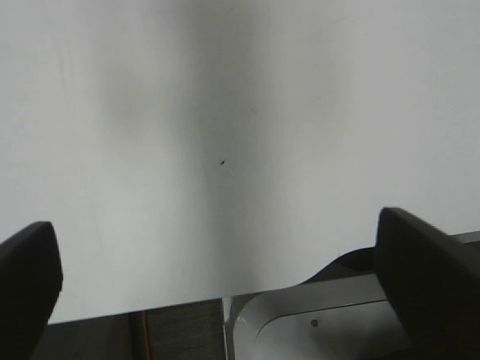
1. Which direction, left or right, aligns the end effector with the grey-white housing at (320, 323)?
right
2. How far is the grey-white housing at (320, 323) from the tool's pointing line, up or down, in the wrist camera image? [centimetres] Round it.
18 down
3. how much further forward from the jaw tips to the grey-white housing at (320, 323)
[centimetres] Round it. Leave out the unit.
16
